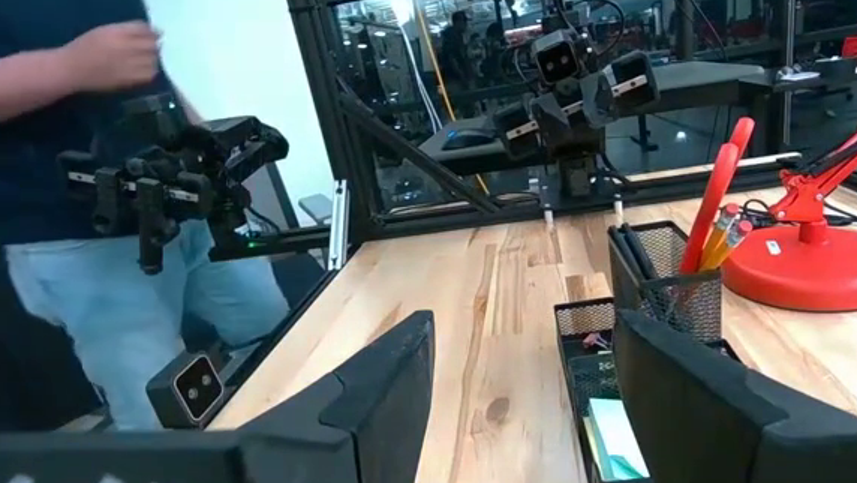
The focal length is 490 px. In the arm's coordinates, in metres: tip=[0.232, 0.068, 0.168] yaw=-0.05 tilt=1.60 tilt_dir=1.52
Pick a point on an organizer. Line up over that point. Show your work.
Organizer: pixel (583, 318)
Going straight down, the gripper lands: below the image
Offset right in the image ≈ 0.053 m
Offset up in the image ≈ 0.297 m
Image right, in the arm's axes = (cos(yaw), sin(yaw)) = (cos(-0.05), sin(-0.05)) = (0.999, -0.050)
Image up, in the arm's axes = (-sin(yaw), cos(yaw)) = (0.050, 0.999)
Move = offset right × image right + offset up × image up = 0.053 × (0.999, -0.050) + 0.297 × (0.050, 0.999) = (0.068, 0.294) m
Target = tip + move = (0.232, 0.068) + (0.068, 0.294) = (0.300, 0.362) m
Length of the move = √(0.068² + 0.294²) = 0.302 m
Lined up already (within 0.02 m)? 0.302 ≥ 0.02, so no
